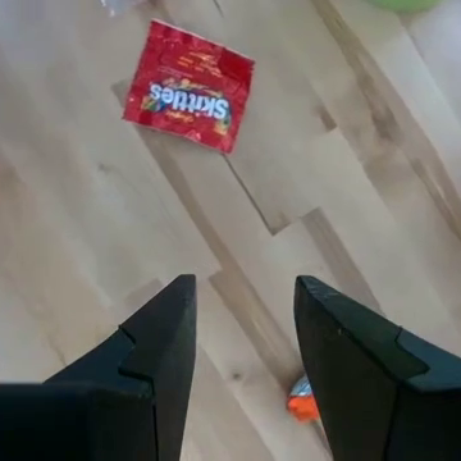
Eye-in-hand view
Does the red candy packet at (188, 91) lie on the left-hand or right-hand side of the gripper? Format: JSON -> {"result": "left"}
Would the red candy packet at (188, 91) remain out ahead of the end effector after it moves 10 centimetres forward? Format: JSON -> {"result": true}
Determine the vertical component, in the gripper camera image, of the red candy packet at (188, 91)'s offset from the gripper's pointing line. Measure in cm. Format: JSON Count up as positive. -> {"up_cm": 4.3}
